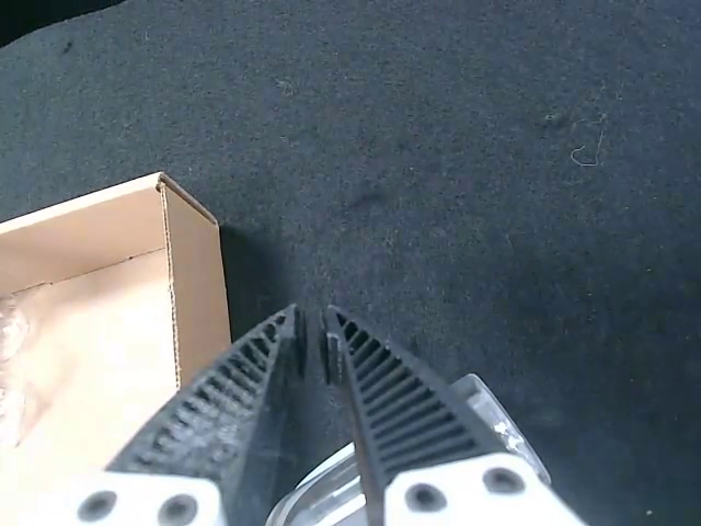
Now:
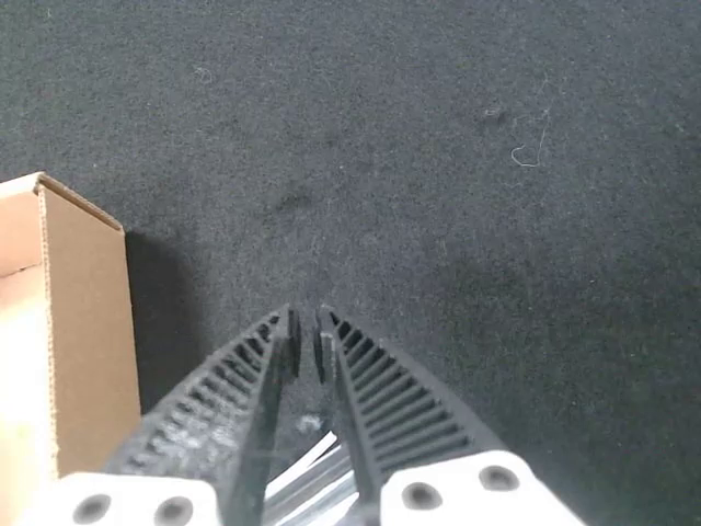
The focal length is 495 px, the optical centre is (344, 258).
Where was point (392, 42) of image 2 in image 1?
[457, 55]
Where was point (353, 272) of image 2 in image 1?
[423, 261]
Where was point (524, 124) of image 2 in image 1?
[582, 127]
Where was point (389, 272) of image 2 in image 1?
[456, 261]
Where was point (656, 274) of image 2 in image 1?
out of view
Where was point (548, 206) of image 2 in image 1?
[606, 202]
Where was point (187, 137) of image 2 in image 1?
[271, 143]
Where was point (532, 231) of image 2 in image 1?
[592, 225]
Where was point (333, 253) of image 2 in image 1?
[404, 245]
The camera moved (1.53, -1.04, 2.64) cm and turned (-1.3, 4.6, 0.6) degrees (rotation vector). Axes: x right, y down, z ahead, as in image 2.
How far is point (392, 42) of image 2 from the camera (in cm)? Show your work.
Match in image 1: (457, 55)
Lens distortion: small
Without the rotation = (457, 55) rotated by (1.3, -4.6, -0.6) degrees = (415, 44)
Shift in x = 415 - 392 = 23 px
Pixels from centre = 415 - 344 = 71 px
Depth = (focal length · move right - pixels from centre · move ahead) / shift = (495 · 1.53 - 71 · 2.64) / 23 = (757.35 - 187.44) / 23 = 569.91 / 23 = 24.8 cm
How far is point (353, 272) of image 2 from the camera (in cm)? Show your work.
Match in image 1: (423, 261)
Lens distortion: small
Without the rotation = (423, 261) rotated by (1.3, -4.6, -0.6) degrees = (383, 249)
Shift in x = 383 - 353 = 30 px
Pixels from centre = 383 - 344 = 39 px
Depth = (focal length · move right - pixels from centre · move ahead) / shift = (495 · 1.53 - 39 · 2.64) / 30 = (757.35 - 102.96) / 30 = 654.39 / 30 = 21.8 cm
